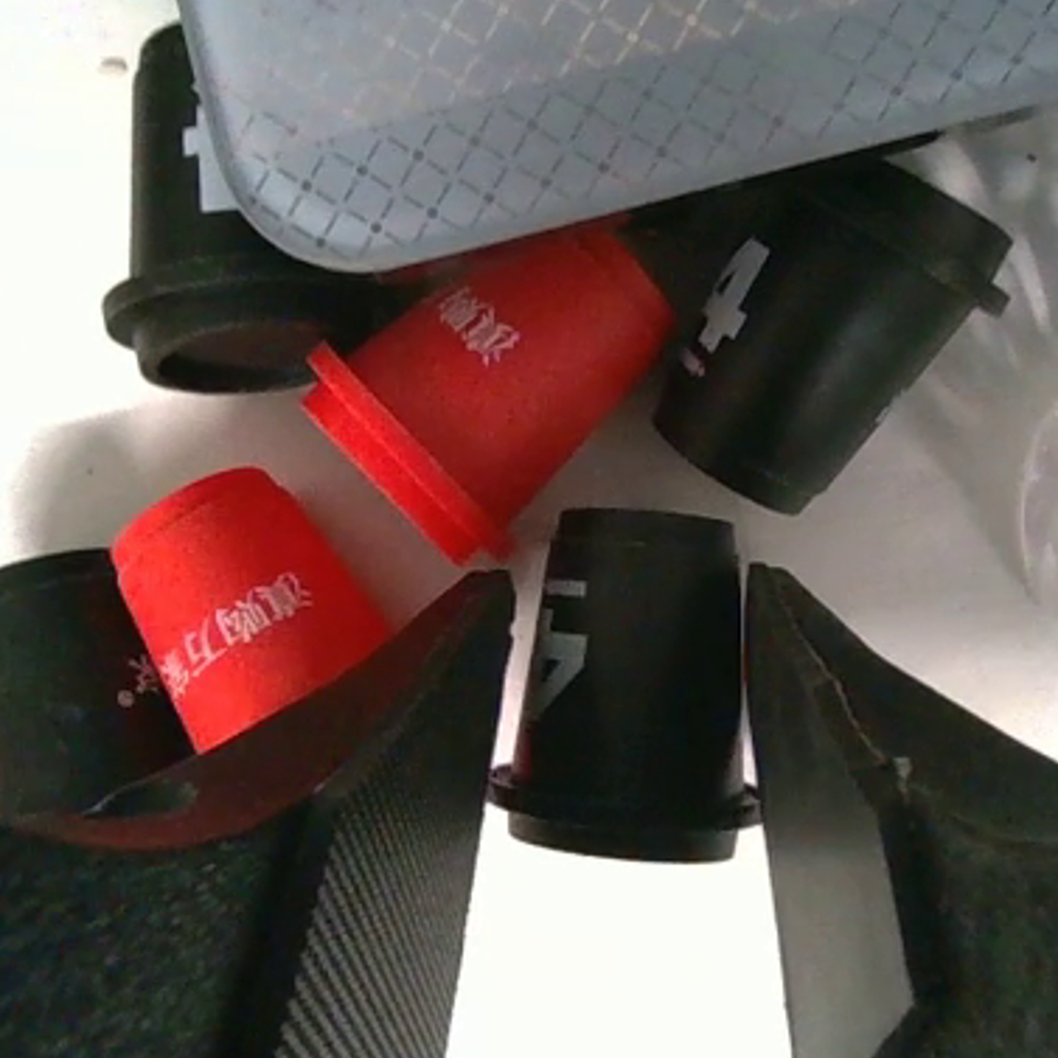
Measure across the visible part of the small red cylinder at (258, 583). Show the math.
Real size ≈ 2.6 cm
Opposite edges: (146, 646), (330, 544)
Apparent size = √((330 − 146)² + (646 − 544)²) = 210 px
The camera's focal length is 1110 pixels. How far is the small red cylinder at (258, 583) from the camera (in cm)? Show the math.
Depth = focal length × real size ÷ apparent size = 1110 × 2.6 ÷ 210 = 13.7 cm
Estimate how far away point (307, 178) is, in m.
0.113
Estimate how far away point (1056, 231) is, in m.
0.154
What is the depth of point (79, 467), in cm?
16.5
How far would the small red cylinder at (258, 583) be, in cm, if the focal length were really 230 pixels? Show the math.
Depth = focal length × real size ÷ apparent size = 230 × 2.6 ÷ 210 = 2.8 cm
